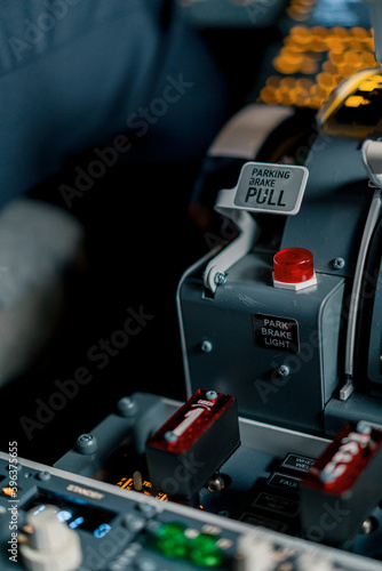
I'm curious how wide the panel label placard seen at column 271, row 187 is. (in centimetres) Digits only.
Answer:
4.1
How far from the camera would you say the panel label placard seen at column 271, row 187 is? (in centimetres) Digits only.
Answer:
65.7
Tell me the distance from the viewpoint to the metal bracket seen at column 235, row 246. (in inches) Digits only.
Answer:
26.9
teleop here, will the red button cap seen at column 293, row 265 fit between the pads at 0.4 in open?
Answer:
No
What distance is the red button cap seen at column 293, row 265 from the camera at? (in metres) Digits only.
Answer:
0.629
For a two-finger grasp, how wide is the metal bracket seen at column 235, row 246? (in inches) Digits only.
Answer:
0.5
